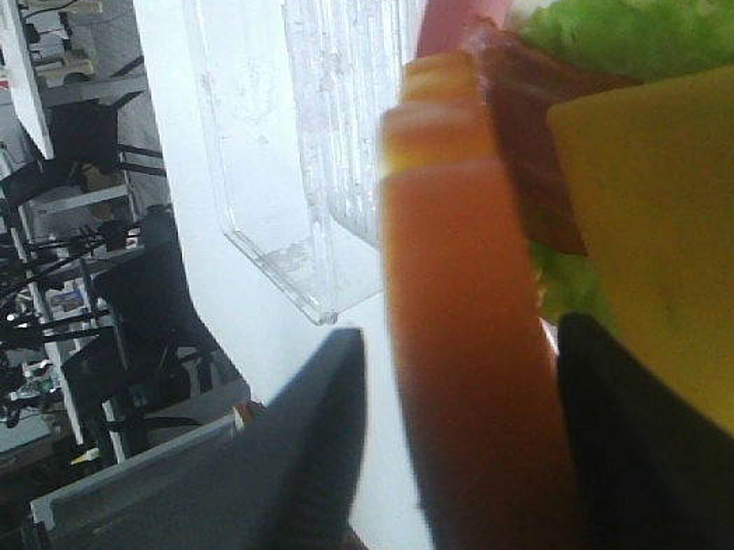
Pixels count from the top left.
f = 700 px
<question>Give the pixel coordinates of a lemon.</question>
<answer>not visible</answer>
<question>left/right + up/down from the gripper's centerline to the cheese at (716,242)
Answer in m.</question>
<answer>0.055 m right and 0.011 m up</answer>
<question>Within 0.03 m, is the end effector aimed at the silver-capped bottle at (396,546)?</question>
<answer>not in frame</answer>
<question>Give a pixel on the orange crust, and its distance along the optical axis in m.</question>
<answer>(471,384), 0.096 m</answer>
